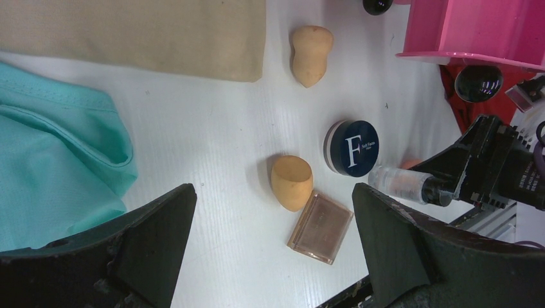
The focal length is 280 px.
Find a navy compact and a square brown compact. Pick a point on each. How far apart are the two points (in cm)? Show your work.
Navy compact: at (351, 144), depth ≈ 29.8 cm
Square brown compact: at (319, 233), depth ≈ 31.0 cm
Gap across the image ≈ 10.5 cm
Depth gap = 31.0 − 29.8 = 1.2 cm
Distance = √(gap across the image² + depth gap²) = √(10.5² + 1.2²) = 10.6 cm
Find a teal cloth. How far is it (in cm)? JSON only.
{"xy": [69, 174], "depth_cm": 16.7}
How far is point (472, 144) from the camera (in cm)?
30.7
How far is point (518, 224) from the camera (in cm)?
66.2
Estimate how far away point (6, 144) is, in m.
0.157
